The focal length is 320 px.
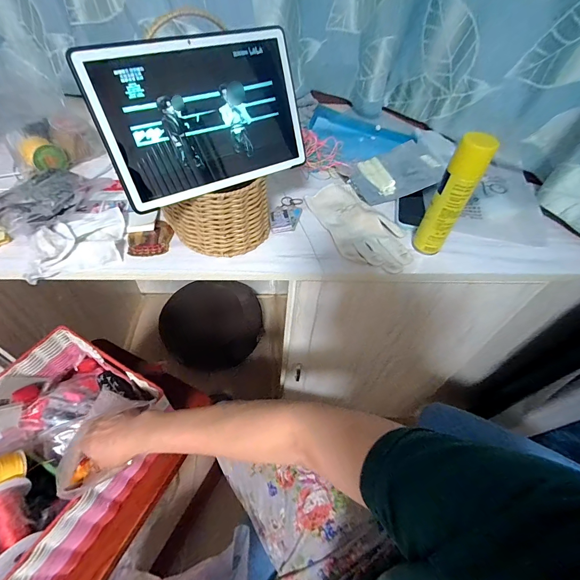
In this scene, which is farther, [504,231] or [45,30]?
[45,30]

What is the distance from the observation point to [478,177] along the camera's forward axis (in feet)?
1.332

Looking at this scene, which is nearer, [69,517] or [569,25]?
[69,517]

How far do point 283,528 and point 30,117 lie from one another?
2.910 feet

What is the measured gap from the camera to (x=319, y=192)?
588 mm

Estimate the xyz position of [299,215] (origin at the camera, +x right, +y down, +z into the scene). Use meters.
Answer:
(0.017, -0.129, 0.552)

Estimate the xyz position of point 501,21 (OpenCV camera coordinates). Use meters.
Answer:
(0.399, -0.505, 0.600)

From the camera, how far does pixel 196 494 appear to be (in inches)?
37.82

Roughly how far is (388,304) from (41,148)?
0.677 m

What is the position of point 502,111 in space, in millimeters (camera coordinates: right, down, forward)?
(430, -362, 645)

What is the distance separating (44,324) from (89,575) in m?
0.564

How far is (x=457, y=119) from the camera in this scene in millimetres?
719

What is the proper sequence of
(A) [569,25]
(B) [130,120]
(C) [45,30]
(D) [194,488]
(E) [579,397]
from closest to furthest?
(B) [130,120] < (A) [569,25] < (E) [579,397] < (C) [45,30] < (D) [194,488]

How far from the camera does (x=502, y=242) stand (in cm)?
55.0

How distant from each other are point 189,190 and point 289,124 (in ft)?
0.539

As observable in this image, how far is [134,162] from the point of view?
0.350 metres

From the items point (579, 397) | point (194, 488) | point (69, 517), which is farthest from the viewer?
point (194, 488)

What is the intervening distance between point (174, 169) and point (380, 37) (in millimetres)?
612

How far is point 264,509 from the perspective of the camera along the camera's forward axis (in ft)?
1.667

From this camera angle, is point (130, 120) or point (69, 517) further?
point (69, 517)

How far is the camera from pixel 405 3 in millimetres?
677

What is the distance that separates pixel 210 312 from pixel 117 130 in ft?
3.072

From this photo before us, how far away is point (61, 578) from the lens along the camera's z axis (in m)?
0.490
